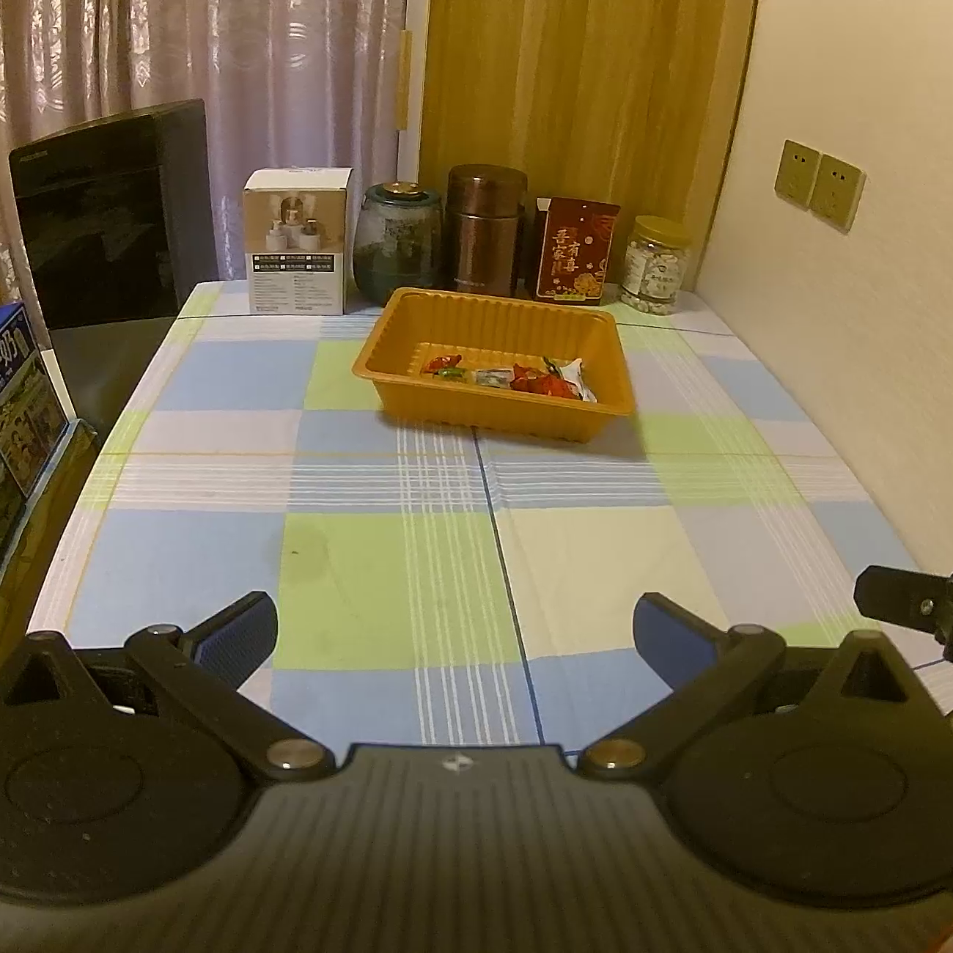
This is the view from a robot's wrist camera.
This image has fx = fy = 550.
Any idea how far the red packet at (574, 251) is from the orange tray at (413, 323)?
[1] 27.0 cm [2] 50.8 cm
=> [1] 27.0 cm
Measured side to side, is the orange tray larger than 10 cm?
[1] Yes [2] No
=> [1] Yes
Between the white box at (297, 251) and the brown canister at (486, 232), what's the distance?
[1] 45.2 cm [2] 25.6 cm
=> [2] 25.6 cm
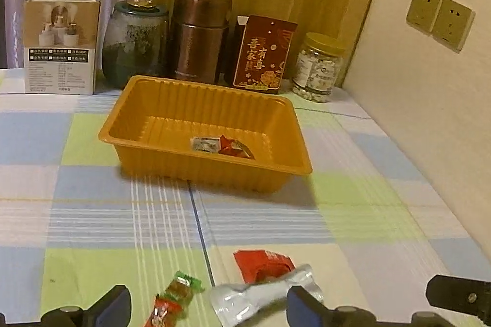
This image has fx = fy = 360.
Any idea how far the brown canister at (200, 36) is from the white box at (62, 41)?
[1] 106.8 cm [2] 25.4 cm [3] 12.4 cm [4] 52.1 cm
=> [2] 25.4 cm
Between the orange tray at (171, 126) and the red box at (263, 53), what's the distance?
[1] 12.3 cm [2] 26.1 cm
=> [2] 26.1 cm
